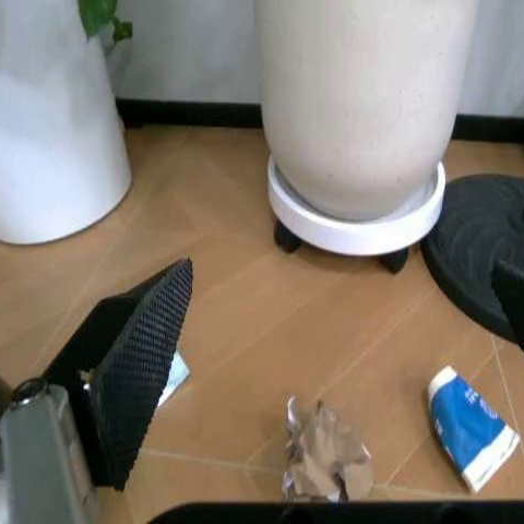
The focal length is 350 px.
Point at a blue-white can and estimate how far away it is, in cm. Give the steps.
Pixel: (471, 420)
Edge pixels: (442, 448), (487, 403)
Size in pixels = sqrt((487 - 442)^2 + (448 - 403)^2) = 64 px
Physical size ≈ 8.8 cm
Depth = focal length * physical size / size in pixels = 350 * 8.8 / 64 = 48.1 cm
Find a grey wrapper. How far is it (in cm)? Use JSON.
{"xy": [324, 459], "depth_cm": 43.4}
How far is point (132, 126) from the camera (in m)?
1.18
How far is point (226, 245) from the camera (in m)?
0.80
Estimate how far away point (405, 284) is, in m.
0.72
